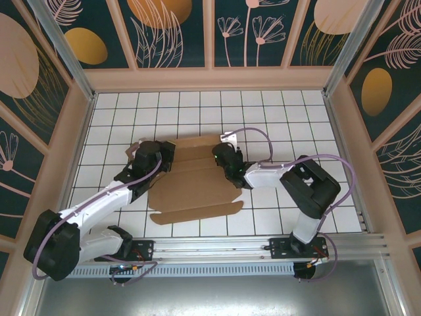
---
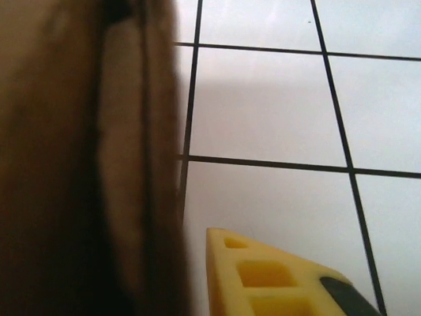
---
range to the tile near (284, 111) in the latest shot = 21 cm
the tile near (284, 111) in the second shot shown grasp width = 10 cm
